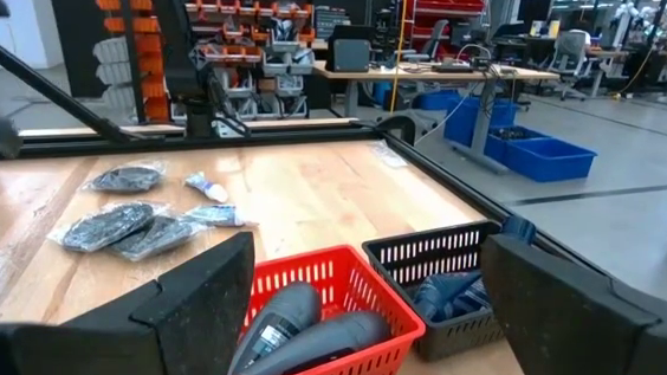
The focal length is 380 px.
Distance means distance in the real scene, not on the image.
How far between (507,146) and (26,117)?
4092 millimetres

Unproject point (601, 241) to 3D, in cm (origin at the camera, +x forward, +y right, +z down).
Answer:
(214.2, 150.1, 30.4)

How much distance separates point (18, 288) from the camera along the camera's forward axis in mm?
342

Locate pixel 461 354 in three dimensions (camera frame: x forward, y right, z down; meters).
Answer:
(0.303, 0.101, 0.132)

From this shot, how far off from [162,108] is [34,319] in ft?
8.025

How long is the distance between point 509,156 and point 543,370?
10.692 feet

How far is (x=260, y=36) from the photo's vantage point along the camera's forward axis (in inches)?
86.54

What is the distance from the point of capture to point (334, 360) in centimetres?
23.8

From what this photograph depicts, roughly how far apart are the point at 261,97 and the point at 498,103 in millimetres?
2148

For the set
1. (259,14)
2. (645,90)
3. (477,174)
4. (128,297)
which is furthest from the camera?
(645,90)

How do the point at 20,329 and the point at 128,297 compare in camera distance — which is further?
the point at 128,297

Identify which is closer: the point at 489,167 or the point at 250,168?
the point at 250,168

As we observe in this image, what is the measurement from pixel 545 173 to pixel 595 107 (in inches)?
132.21

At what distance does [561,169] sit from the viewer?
287.1 centimetres

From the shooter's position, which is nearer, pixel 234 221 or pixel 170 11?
pixel 234 221

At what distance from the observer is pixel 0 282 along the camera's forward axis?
0.347m

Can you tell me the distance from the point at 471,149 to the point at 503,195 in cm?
71.5

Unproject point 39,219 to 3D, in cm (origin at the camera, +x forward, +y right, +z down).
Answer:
(44.9, -35.4, 3.8)

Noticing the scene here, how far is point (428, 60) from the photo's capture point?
3246mm

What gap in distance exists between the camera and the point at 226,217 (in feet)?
1.490

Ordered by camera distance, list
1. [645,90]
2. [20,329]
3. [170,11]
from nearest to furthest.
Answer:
1. [20,329]
2. [170,11]
3. [645,90]

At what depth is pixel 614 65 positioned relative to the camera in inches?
210.58

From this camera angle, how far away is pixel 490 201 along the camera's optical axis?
52.5cm
